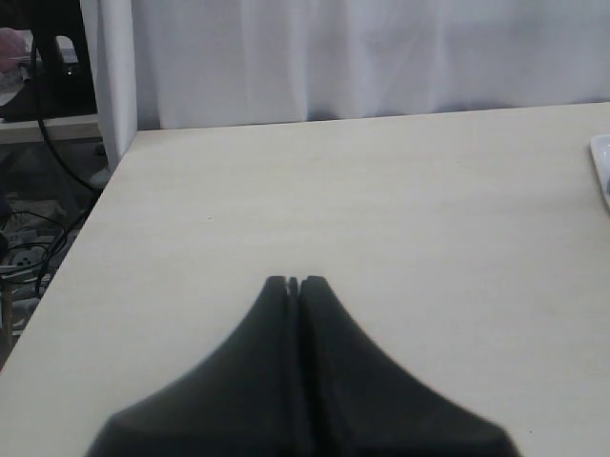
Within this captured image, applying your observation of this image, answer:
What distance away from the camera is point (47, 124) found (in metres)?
0.719

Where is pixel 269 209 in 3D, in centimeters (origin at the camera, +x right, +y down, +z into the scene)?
(-3.6, 0.3, 49.1)

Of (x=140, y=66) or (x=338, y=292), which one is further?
(x=140, y=66)

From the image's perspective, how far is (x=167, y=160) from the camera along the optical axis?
1.961 feet

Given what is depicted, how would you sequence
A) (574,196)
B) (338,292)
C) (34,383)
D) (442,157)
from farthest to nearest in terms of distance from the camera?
(442,157) → (574,196) → (338,292) → (34,383)

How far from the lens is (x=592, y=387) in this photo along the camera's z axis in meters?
0.304

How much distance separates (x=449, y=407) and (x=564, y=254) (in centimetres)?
40.6

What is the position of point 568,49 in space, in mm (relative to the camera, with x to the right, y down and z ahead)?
(370, -219, 661)

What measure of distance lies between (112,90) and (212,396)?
617 mm

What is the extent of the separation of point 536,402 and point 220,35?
52.6 centimetres

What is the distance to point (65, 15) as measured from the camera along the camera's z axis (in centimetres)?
69.0

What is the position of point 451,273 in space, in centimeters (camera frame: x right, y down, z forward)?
(12.5, 5.6, 39.7)

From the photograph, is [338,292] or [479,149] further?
[479,149]

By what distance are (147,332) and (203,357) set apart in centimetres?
5.3

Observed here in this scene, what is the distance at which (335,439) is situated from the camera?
0.172ft

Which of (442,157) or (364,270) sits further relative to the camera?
(442,157)

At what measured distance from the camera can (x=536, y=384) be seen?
307mm

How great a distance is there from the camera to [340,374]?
0.238 feet

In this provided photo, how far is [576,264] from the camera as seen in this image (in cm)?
40.1

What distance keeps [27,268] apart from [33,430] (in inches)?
55.94

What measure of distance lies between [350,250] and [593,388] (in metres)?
0.205

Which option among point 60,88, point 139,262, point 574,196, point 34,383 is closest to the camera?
point 34,383

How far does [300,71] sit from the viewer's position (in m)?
0.641
